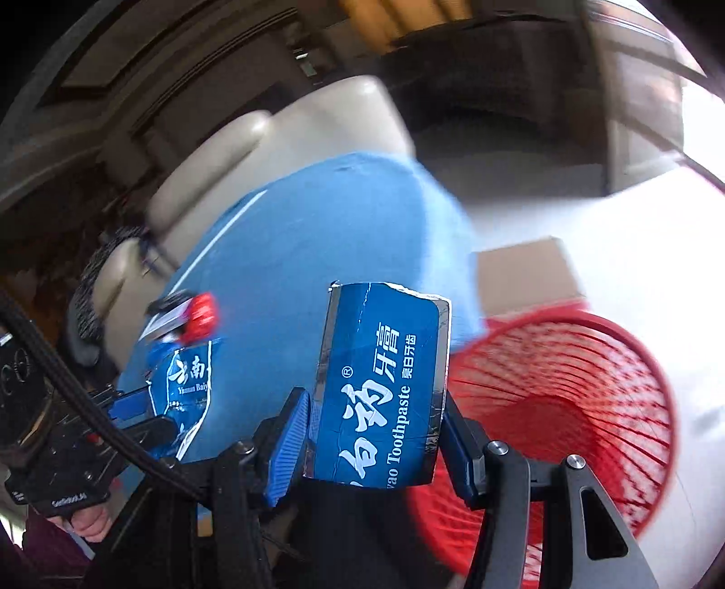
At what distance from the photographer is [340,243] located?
0.34 m

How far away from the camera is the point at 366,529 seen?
0.20 meters

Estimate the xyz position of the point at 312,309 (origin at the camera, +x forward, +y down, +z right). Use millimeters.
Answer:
(293, -10, -58)

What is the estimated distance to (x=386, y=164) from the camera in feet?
1.42

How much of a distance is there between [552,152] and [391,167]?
1515 millimetres

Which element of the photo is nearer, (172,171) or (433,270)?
(433,270)

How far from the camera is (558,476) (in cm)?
6.1

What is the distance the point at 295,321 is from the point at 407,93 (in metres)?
2.65

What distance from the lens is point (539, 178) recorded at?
1.12 metres

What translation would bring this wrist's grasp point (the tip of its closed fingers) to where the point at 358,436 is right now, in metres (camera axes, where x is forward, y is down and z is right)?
(-0.030, 0.008, -0.004)

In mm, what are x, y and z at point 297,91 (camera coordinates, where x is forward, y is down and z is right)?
(3334, -3727, -1150)

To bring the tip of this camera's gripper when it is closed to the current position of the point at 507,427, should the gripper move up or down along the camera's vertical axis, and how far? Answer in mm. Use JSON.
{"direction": "down", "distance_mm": 86}

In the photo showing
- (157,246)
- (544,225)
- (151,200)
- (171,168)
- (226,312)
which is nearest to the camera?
(226,312)

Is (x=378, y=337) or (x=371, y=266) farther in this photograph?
(x=371, y=266)

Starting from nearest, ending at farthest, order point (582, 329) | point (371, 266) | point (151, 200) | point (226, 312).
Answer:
point (582, 329)
point (371, 266)
point (226, 312)
point (151, 200)

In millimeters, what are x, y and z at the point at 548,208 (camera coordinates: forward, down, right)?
(1001, -504, 828)

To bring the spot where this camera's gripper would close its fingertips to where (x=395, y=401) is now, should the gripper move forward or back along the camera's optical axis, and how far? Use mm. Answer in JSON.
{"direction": "back", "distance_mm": 27}

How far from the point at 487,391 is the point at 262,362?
24.3 cm

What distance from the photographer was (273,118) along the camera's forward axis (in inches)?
26.53

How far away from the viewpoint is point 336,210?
0.41m

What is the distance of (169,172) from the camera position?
3.39m

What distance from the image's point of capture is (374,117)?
2.324 ft

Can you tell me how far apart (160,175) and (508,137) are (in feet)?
15.36

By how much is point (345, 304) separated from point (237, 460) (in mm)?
75

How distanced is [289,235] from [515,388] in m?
0.40

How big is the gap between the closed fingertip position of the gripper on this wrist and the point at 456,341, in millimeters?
137

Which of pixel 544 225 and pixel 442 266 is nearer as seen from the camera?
pixel 442 266
